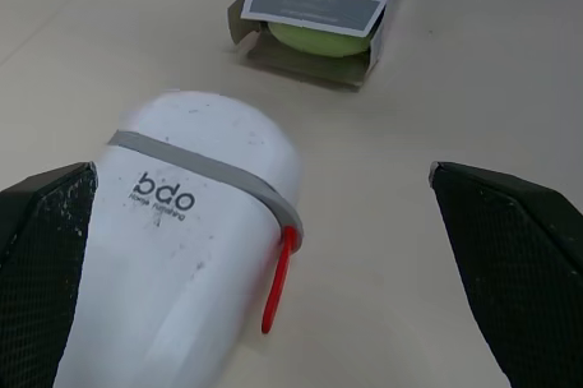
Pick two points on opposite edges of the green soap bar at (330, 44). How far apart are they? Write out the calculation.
Actual size ≈ 4.2 cm
Edges: (274, 36), (366, 49)
Size in pixels = √((366 − 274)² + (49 − 36)²) = 93 px
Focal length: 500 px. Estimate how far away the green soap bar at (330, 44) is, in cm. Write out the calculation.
Depth = focal length × actual size ÷ size in pixels = 500 × 4.2 ÷ 93 = 22.6 cm
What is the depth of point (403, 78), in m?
0.226
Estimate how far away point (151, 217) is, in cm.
14.4
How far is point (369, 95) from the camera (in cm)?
22.2
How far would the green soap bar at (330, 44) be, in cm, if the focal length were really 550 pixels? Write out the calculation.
Depth = focal length × actual size ÷ size in pixels = 550 × 4.2 ÷ 93 = 24.8 cm
